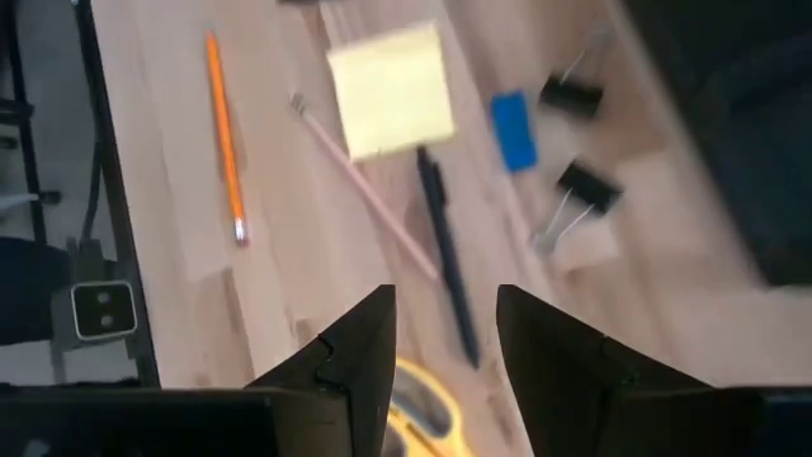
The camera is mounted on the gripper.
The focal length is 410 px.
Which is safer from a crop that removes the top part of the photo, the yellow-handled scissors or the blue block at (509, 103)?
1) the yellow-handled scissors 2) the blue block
1
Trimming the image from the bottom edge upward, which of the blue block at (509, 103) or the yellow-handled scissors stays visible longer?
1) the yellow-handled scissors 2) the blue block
2
